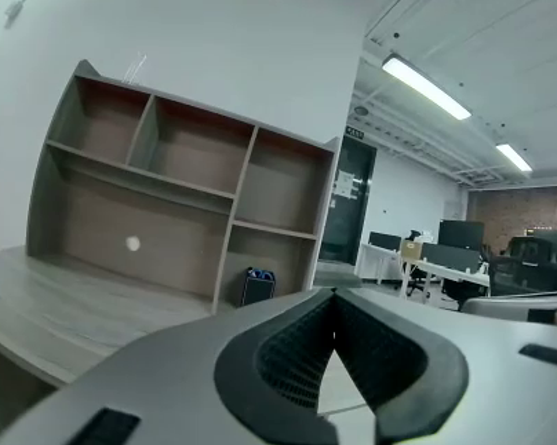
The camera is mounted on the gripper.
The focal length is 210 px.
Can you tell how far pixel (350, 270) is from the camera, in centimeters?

The camera is 351.3 centimeters from pixel (350, 270).

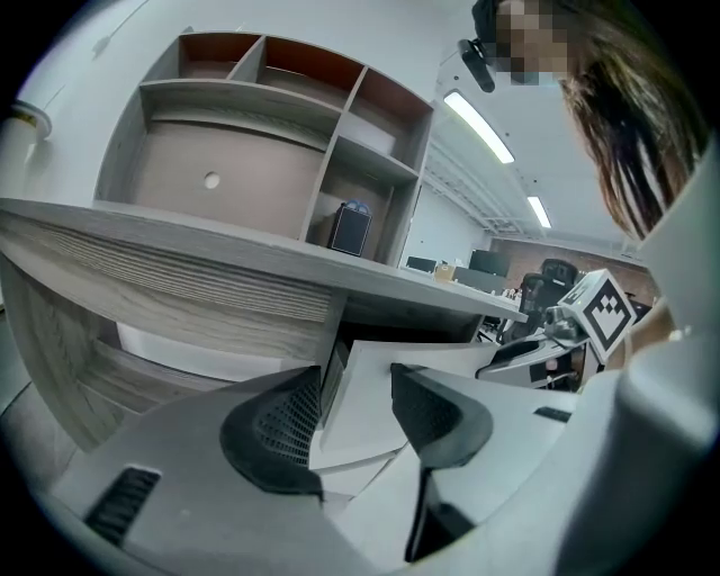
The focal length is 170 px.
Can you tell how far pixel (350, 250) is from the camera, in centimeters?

The camera is 43.5 centimeters from pixel (350, 250).

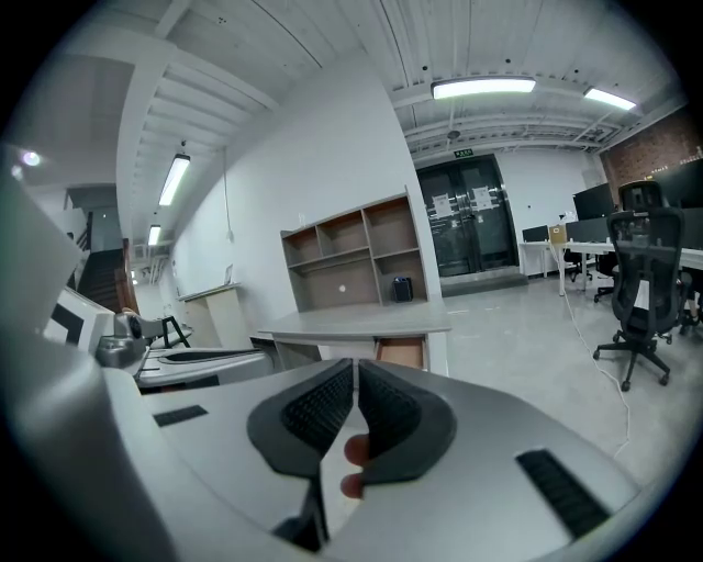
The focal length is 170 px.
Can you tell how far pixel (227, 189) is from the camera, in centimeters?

The camera is 147.4 centimeters from pixel (227, 189).

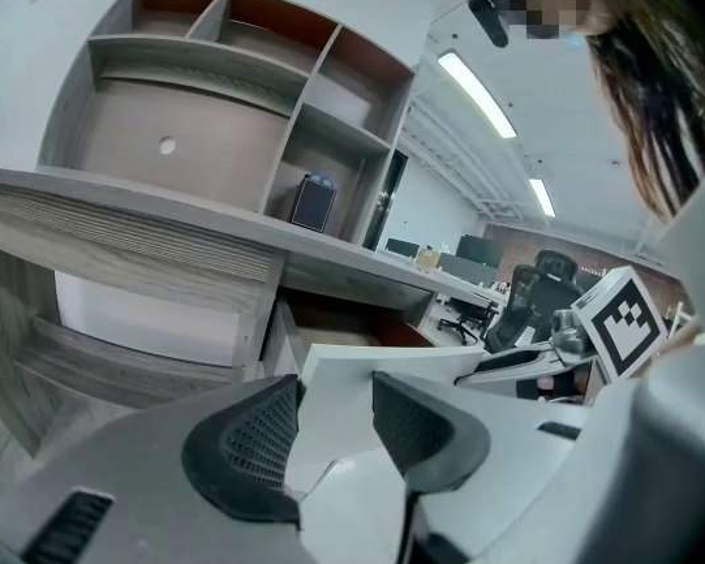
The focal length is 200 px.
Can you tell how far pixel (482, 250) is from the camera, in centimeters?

The camera is 211.1 centimeters from pixel (482, 250).

